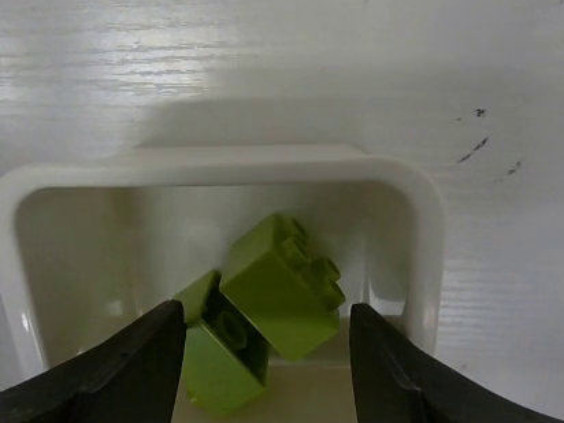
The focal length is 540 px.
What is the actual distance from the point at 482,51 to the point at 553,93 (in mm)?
26

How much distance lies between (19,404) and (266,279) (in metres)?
0.08

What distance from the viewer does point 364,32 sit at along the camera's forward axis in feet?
0.52

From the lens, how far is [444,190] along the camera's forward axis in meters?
0.17

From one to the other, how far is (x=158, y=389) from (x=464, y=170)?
11.3 centimetres

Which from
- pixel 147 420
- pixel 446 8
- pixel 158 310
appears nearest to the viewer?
pixel 147 420

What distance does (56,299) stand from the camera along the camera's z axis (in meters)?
0.13

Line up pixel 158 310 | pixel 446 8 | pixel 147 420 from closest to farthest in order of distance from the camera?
pixel 147 420
pixel 158 310
pixel 446 8

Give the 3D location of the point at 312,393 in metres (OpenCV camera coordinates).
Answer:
(0.010, 0.061, 0.175)

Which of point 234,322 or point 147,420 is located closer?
point 147,420

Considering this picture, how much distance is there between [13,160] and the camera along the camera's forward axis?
0.571 feet

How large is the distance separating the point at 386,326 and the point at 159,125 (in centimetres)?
9.5

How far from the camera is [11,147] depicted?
17.3cm

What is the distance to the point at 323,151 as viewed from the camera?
0.17 meters

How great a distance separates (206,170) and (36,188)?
36mm

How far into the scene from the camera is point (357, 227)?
0.579 ft

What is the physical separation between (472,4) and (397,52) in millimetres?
24

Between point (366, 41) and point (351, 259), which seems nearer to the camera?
point (366, 41)

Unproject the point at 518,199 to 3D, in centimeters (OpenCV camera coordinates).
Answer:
(7.6, -0.4, 17.3)

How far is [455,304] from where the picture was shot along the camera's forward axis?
0.19 meters

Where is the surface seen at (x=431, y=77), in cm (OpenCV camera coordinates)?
(4.4, -4.0, 16.1)

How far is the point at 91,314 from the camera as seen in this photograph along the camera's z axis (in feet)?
0.50

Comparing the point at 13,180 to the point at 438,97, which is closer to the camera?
the point at 13,180
